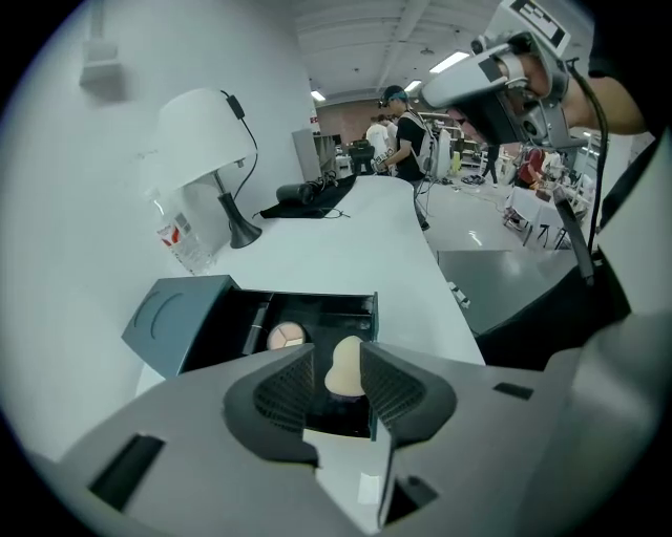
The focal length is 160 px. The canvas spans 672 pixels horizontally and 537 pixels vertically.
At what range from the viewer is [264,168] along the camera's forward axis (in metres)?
0.598

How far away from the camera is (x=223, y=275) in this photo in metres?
0.199

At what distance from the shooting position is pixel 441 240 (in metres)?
1.624

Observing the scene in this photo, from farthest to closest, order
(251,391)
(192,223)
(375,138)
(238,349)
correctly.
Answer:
(375,138), (192,223), (238,349), (251,391)

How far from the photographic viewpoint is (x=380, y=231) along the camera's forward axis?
329 millimetres

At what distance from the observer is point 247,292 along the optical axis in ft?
0.643

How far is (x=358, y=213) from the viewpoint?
0.403 meters

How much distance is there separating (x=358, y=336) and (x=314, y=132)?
1.507 metres

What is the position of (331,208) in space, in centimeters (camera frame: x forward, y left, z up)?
(43.9, 1.2, 17.7)

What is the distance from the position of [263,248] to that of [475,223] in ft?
8.490

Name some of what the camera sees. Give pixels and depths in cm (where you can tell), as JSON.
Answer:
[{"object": "teal lid", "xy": [173, 321]}, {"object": "lamp", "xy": [204, 130]}, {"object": "black box", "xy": [316, 299], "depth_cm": 18.3}]

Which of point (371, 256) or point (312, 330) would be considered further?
point (371, 256)

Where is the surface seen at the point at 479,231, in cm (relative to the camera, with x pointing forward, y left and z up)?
(161.1, -187.2, 49.7)

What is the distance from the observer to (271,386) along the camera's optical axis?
6.8cm

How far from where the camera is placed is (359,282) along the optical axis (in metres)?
0.241

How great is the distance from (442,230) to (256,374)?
227.9cm

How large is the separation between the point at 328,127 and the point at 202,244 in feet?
16.184

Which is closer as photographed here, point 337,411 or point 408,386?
point 408,386
